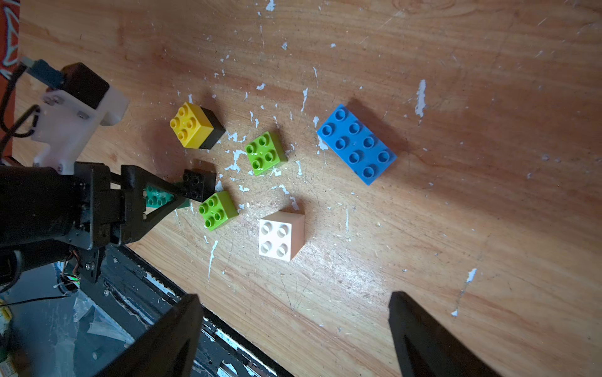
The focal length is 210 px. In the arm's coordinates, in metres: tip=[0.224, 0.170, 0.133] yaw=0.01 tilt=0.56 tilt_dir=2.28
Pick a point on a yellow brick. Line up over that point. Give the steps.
Yellow brick: pixel (191, 124)
Where the gripper would land: (341, 234)
Offset right in the picture ≈ -0.147 m
Offset up in the picture ≈ 0.100 m
Picture right, in the arm's axes = (cos(yaw), sin(yaw)) = (cos(0.01), sin(0.01)) = (1.000, 0.010)
Picture up, in the arm's axes = (-sin(yaw), cos(yaw)) = (-0.010, 1.000)
Move = offset right × picture right + offset up × picture up = -0.147 × (1.000, 0.010) + 0.100 × (-0.010, 1.000) = (-0.148, 0.099) m
Goal = tip + move = (0.224, 0.170) + (-0.148, 0.099) = (0.076, 0.269) m
Length of the move = √((-0.148)² + 0.099²) = 0.178 m
Lined up already (within 0.02 m)? 0.178 ≥ 0.02, so no
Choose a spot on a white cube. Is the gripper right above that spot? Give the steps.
White cube: pixel (281, 225)
Where the gripper would land: (341, 234)
Offset right in the picture ≈ -0.048 m
Offset up in the picture ≈ 0.010 m
Picture right, in the arm's axes = (cos(yaw), sin(yaw)) = (cos(0.01), sin(0.01)) = (1.000, 0.010)
Picture up, in the arm's axes = (-sin(yaw), cos(yaw)) = (-0.010, 1.000)
Move = offset right × picture right + offset up × picture up = -0.048 × (1.000, 0.010) + 0.010 × (-0.010, 1.000) = (-0.048, 0.010) m
Goal = tip + move = (0.224, 0.170) + (-0.048, 0.010) = (0.176, 0.180) m
Length of the move = √((-0.048)² + 0.010²) = 0.049 m
Lined up (within 0.02 m)? 0.049 ≥ 0.02, so no
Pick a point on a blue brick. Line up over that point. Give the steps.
Blue brick: pixel (345, 135)
Where the gripper would land: (341, 234)
Offset right in the picture ≈ 0.006 m
Offset up in the picture ≈ 0.085 m
Picture right, in the arm's axes = (cos(yaw), sin(yaw)) = (cos(0.01), sin(0.01)) = (1.000, 0.010)
Picture up, in the arm's axes = (-sin(yaw), cos(yaw)) = (-0.010, 1.000)
Move = offset right × picture right + offset up × picture up = 0.006 × (1.000, 0.010) + 0.085 × (-0.010, 1.000) = (0.005, 0.085) m
Goal = tip + move = (0.224, 0.170) + (0.005, 0.085) = (0.229, 0.255) m
Length of the move = √(0.005² + 0.085²) = 0.085 m
Lined up already (within 0.02 m)? 0.085 ≥ 0.02, so no
